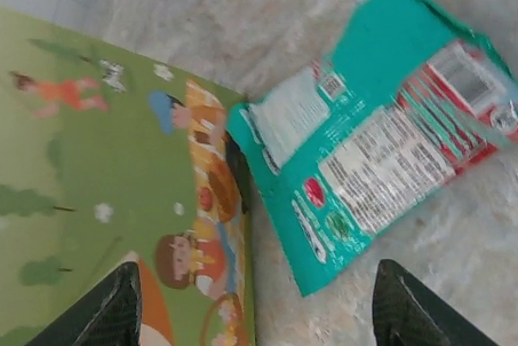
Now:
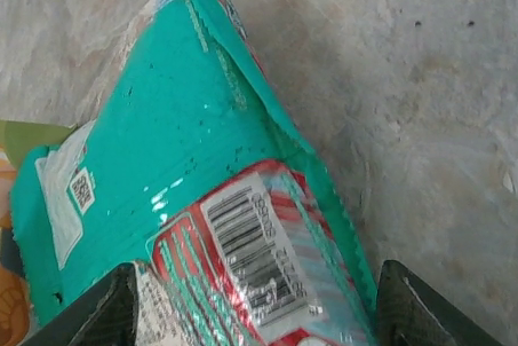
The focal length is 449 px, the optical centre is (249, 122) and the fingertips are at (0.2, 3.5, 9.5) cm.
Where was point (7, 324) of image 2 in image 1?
[230, 201]
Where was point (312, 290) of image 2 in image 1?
[498, 83]
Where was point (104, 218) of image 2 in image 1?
[354, 94]
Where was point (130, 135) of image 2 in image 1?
[372, 49]
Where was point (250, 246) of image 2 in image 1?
[462, 74]
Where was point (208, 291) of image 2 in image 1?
[439, 103]
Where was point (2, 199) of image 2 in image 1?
[222, 125]
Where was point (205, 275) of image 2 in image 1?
[436, 96]
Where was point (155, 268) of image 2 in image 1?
[399, 106]
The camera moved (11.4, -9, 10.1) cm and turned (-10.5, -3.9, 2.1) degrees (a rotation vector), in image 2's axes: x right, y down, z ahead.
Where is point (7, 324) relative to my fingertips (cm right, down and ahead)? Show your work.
In image 1: (230, 201)
Lens distortion: small
Without the rotation = (230, 201) rotated by (10.5, 3.9, -2.1) degrees = (262, 118)
Parallax in x = 262 − 7 = 255 px
Pixels from centre = 262 − 249 = 13 px
Depth = (focal length × move right − pixels from centre × move ahead) ÷ parallax = (449 × 11.4 − 13 × 10.1) ÷ 255 = (5118.6 − 131.3) ÷ 255 = 4987.3 ÷ 255 = 19.6 cm
Right of the camera ≈ -10.7 cm
Down from the camera ≈ 9.0 cm
From the fingertips = (right, down, depth) − fingertips = (-10.7, 9.0, 19.6) − (0.2, 3.5, 9.5) = (-10.9, 5.5, 10.1) cm
Between the fingers? no
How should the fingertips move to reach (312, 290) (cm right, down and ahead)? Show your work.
In image 1: (498, 83)
Lens distortion: small
Without the rotation = (498, 83) rotated by (10.5, 3.9, -2.1) degrees = (547, -16)
Parallax in y = -16 − 290 = -306 px
Pixels from centre = -16 − 122 = -138 px
Depth = (focal length × move down − pixels from centre × move ahead) ÷ parallax = (449 × (-9) − (-138) × 10.1) ÷ (-306) = (-4041 − (-1393.8)) ÷ (-306) = -2647.2 ÷ (-306) = 8.7 cm
Right of the camera = (x − centre x) × depth ÷ focal length = (312 − 249) × 8.7 ÷ 449 = 1.2 cm
Down from the camera = (y − centre y) × depth ÷ focal length = (290 − 122) × 8.7 ÷ 449 = 3.3 cm
From the fingertips = (right, down, depth) − fingertips = (1.2, 3.3, 8.7) − (0.2, 3.5, 9.5) = (1.0, -0.2, -0.8) cm
Between the fingers? yes
